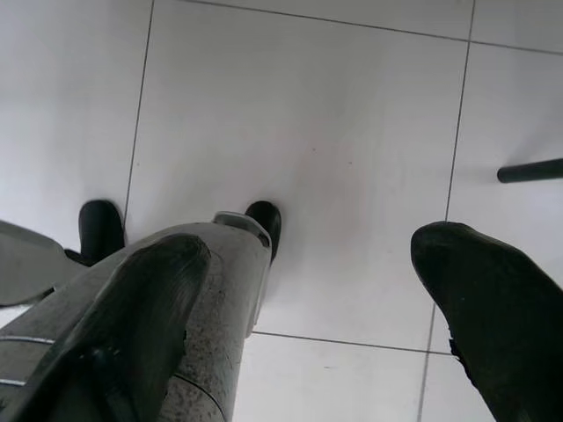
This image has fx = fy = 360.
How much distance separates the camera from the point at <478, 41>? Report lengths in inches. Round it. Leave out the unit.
24
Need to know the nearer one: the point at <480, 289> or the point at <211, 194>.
point at <480, 289>
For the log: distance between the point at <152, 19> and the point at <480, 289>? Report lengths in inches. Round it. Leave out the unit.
27
